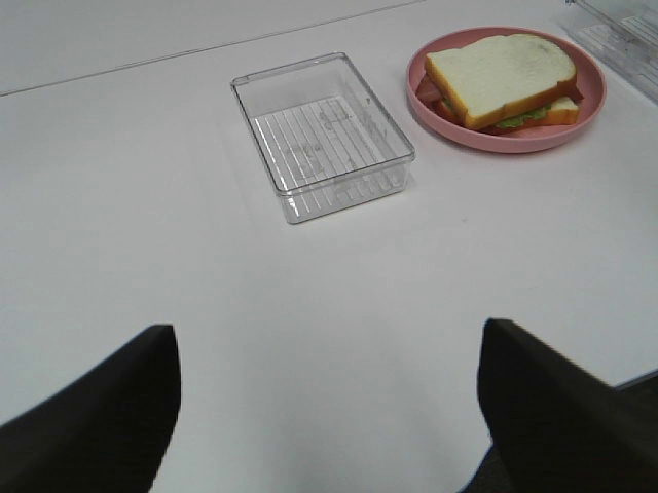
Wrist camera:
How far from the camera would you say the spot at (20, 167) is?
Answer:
21.5 in
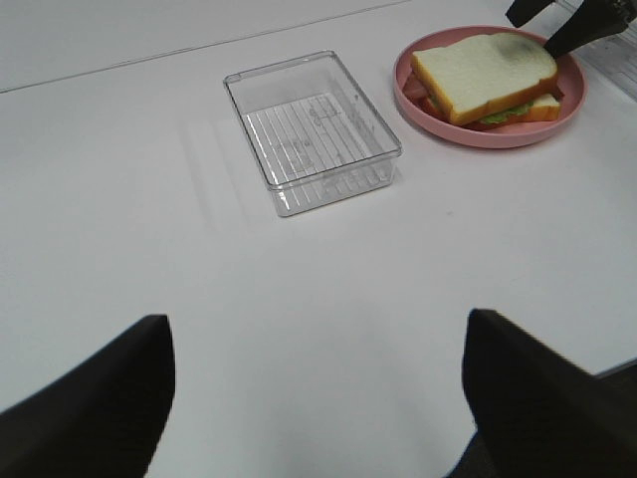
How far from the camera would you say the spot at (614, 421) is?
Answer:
2.8 in
